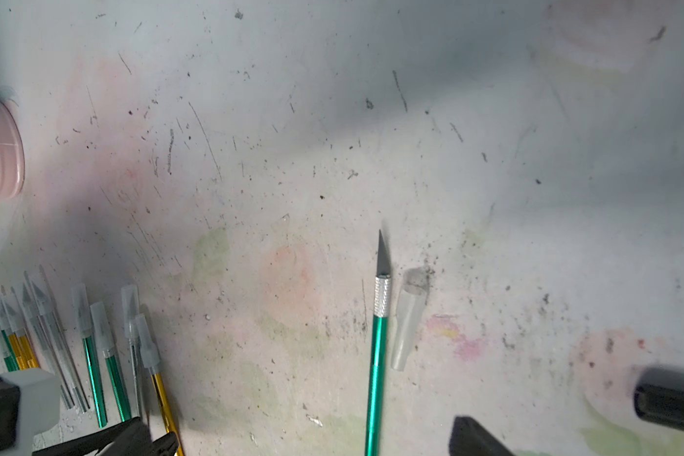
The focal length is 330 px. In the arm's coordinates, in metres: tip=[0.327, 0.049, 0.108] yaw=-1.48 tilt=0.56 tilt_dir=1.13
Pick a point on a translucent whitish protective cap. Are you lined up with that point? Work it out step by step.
Translucent whitish protective cap: at (412, 299)
Where the gripper would land: (381, 316)
Gap right in the picture ~ 0.015 m
Gap up in the picture ~ 0.012 m
Picture right, in the arm's axes = (cos(yaw), sin(yaw)) = (cos(-1.48), sin(-1.48)) = (0.091, -0.996)
Picture up, in the arm's axes = (-sin(yaw), cos(yaw)) = (0.996, 0.091)
Move = gap right * picture right + gap up * picture up = 0.015 * (0.091, -0.996) + 0.012 * (0.996, 0.091) = (0.013, -0.014) m
New position = tip + move = (0.327, 0.049) + (0.013, -0.014) = (0.340, 0.035) m
Length of the move = sqrt(0.013**2 + (-0.014)**2) = 0.019 m
Lined up (within 0.02 m)? 0.019 < 0.02, so yes
